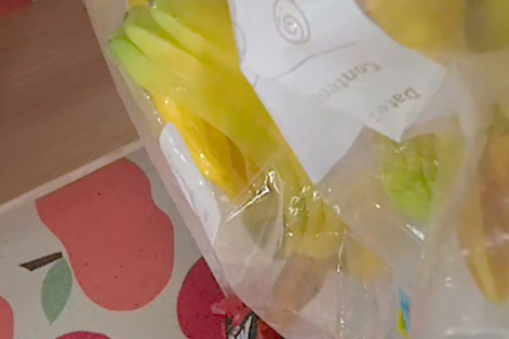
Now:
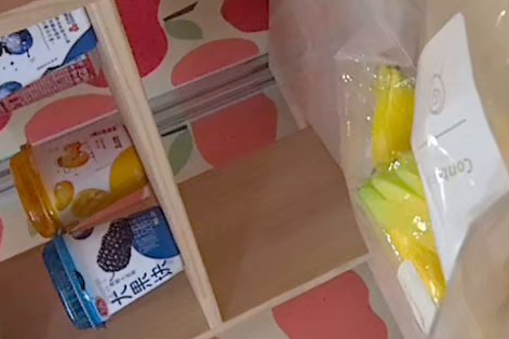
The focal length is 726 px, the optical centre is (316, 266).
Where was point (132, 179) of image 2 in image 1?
out of view
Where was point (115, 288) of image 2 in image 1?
out of view
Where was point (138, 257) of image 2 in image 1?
out of view
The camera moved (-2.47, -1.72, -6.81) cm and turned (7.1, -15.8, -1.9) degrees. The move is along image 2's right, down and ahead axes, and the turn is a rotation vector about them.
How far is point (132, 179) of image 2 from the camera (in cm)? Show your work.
Same point in image 1: out of view, so can't triangulate
Estimated depth ≈ 72.3 cm
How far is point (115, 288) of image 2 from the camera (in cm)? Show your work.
Same point in image 1: out of view, so can't triangulate
Estimated depth ≈ 68.5 cm
